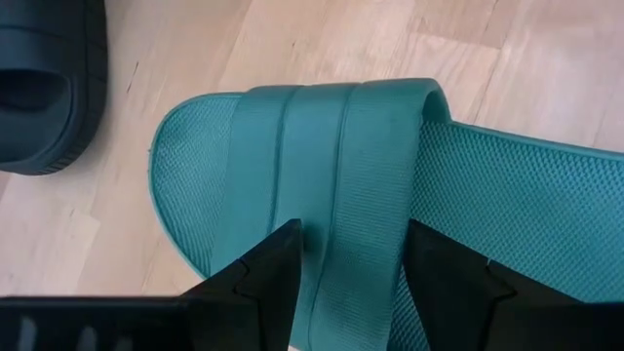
> Told to pick the object farther right in the photo, which should the robot choose: the black slide seen at (53, 30) or the teal slide seen at (345, 156)?
The teal slide
> If a scanner bar swept this photo starting at its right side, which would it pass over later, the teal slide seen at (345, 156) or the black slide seen at (53, 30)?
The black slide
> Assuming they are the same real size, which would fill less of this camera's frame, the teal slide seen at (345, 156) or the black slide seen at (53, 30)?
The black slide
